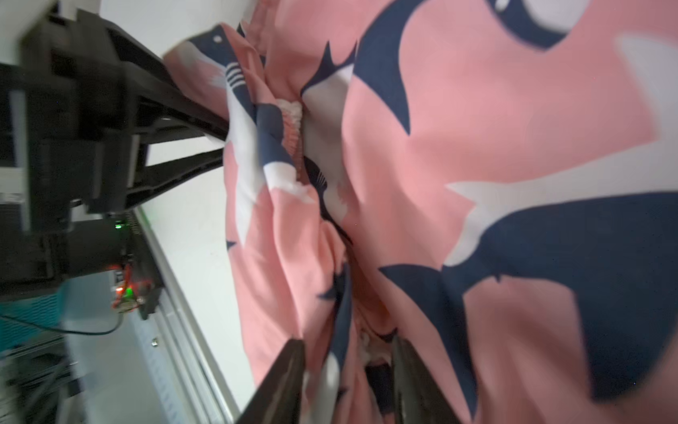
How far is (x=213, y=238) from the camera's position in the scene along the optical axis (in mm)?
243

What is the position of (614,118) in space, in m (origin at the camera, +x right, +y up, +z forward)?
(0.083, 0.026, 0.080)

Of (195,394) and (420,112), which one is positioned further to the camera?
(195,394)

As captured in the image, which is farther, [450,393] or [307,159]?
[307,159]

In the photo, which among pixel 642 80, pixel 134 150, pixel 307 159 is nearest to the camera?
pixel 642 80

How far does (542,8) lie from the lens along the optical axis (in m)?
0.08

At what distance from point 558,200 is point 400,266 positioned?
6.3 centimetres

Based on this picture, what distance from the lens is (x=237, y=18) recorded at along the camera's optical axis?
194 millimetres

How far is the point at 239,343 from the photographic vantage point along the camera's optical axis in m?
0.23

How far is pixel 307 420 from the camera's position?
9.3 cm

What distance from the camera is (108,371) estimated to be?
19.46 inches

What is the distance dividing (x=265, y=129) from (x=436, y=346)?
115mm

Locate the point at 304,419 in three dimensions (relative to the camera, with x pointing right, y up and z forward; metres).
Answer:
(-0.012, -0.064, 0.093)

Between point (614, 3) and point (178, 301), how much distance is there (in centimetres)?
37.1

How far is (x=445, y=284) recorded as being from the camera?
0.389 feet

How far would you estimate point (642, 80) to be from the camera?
7.5cm

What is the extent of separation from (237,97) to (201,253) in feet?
0.61

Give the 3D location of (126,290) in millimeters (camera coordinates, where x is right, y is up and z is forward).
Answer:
(-268, -91, 345)

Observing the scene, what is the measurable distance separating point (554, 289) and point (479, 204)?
37mm

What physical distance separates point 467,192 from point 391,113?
4.3cm

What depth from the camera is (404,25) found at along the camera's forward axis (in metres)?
0.11

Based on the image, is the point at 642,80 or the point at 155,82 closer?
the point at 642,80

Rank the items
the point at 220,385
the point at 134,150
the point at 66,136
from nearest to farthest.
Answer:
1. the point at 66,136
2. the point at 134,150
3. the point at 220,385
